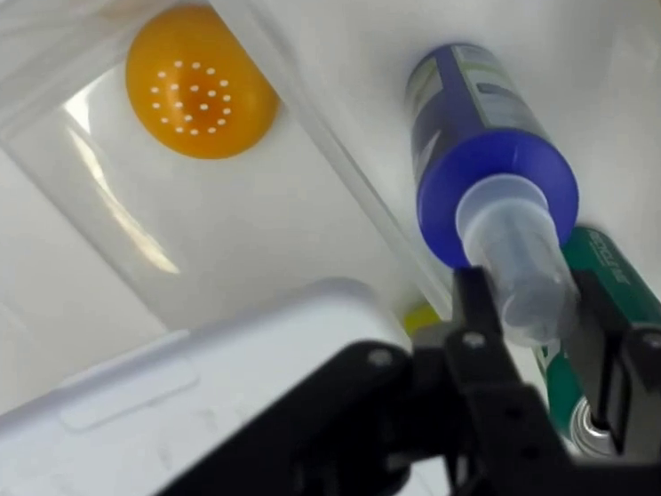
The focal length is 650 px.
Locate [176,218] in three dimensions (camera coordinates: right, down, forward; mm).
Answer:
(-81, -16, 359)

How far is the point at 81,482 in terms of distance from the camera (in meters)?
0.281

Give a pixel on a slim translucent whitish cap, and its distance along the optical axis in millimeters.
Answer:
(512, 229), 165 millimeters

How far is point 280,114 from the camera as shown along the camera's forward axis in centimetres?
32.7

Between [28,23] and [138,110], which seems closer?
[28,23]

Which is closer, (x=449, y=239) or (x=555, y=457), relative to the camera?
(x=555, y=457)

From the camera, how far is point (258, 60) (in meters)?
0.206

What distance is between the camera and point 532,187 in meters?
0.181

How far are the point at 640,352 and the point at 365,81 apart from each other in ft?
0.741

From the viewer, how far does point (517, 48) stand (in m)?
0.303

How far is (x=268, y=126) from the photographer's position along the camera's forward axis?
0.314m

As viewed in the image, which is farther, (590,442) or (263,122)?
(263,122)

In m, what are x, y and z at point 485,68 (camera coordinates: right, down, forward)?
(0.064, -0.074, 0.263)

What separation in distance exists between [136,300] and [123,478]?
0.415 ft

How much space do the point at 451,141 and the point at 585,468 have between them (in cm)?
12.3

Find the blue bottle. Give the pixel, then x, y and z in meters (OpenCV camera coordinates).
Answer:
[445,193], at (0.035, -0.016, 0.193)

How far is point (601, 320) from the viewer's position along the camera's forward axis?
135 mm

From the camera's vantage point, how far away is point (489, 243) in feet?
0.547

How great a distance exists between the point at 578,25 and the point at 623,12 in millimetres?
21
